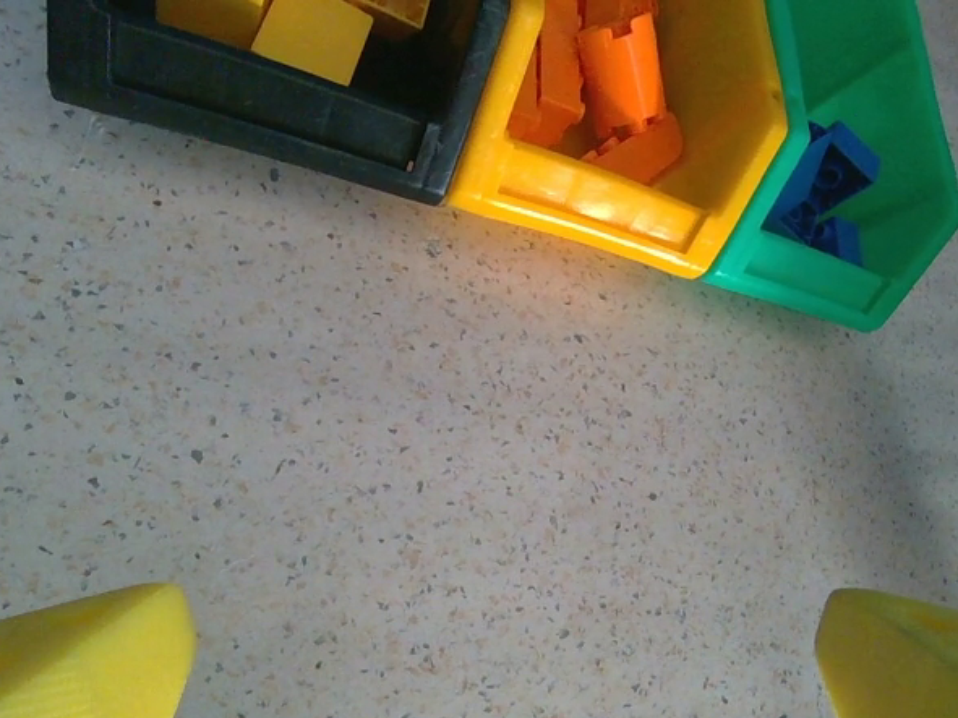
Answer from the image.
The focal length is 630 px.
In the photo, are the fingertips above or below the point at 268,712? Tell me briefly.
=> The fingertips appear above the point at 268,712 in the photo.
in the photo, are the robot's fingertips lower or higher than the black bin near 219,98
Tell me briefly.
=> The robot's fingertips are lower in the photo.
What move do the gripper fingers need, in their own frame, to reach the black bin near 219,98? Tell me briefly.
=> Looks like 8.7 centimeters left, 6.5 centimeters up and 13.9 centimeters forward.
